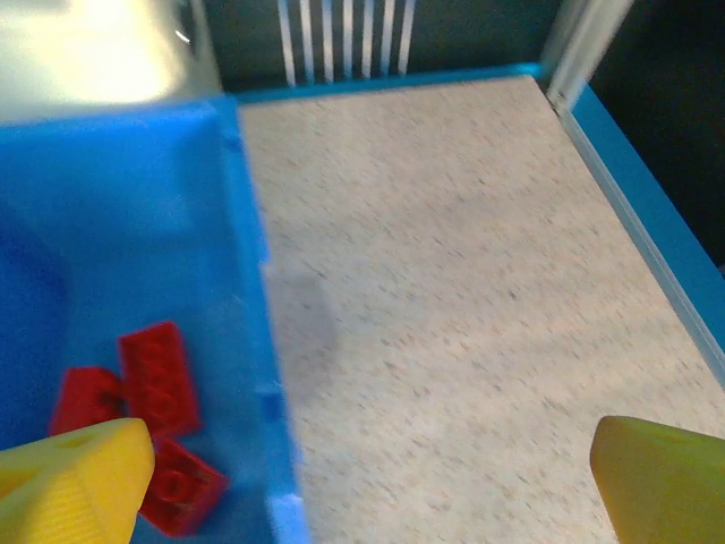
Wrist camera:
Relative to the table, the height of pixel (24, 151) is four inches.
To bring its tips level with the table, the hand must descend seven inches.
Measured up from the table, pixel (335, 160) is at zero inches.
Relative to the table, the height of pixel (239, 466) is zero inches.
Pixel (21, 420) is one inch above the table.
